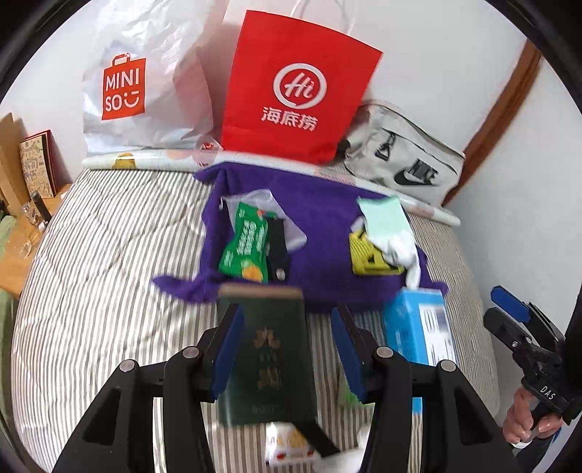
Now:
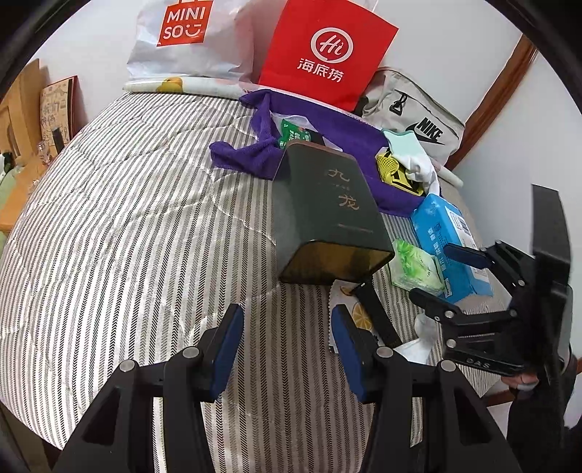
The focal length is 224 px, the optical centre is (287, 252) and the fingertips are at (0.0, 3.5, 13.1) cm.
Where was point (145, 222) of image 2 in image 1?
[112, 362]
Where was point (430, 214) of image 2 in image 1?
[400, 316]
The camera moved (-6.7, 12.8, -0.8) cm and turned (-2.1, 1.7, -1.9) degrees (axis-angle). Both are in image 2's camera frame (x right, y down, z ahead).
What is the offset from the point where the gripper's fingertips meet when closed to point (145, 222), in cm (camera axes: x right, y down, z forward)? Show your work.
In image 1: (112, 362)
Lens distortion: too large to triangulate
Depth ≈ 16.8 cm
Right of the camera ≈ -12.5 cm
Down from the camera ≈ -2.7 cm
From the fingertips = (right, down, depth) - fingertips = (-12.5, -2.7, 16.8) - (0.0, 3.5, 13.1) = (-12.5, -6.2, 3.7) cm
Between the fingers? no
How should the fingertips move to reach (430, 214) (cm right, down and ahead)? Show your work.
In image 1: (400, 316)
Lens distortion: too large to triangulate
Depth ≈ 26.2 cm
Right of the camera ≈ 20.0 cm
Down from the camera ≈ -5.4 cm
From the fingertips = (right, down, depth) - fingertips = (20.0, -5.4, 26.2) - (0.0, 3.5, 13.1) = (20.0, -8.9, 13.1) cm
Between the fingers? no
